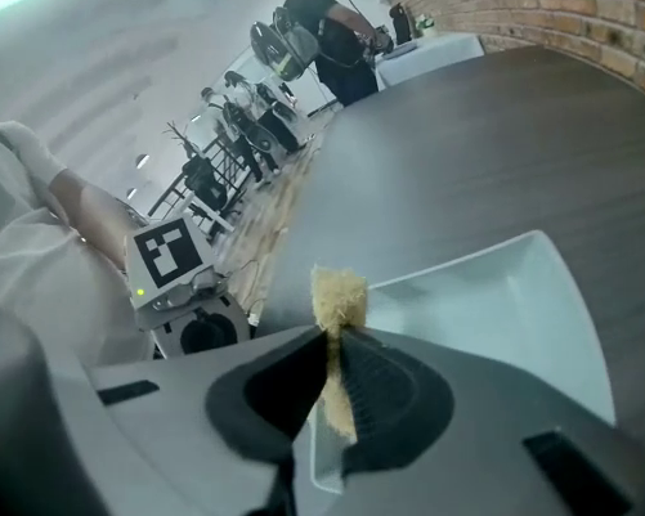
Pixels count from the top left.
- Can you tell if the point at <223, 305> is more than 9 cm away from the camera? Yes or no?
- yes
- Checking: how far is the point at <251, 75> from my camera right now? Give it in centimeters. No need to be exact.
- 295 cm
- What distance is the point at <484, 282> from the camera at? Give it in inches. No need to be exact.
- 6 in
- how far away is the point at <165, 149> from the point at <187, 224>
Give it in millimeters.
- 3621 mm
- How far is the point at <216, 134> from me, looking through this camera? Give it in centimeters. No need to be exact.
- 259 cm
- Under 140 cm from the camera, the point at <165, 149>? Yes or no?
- no
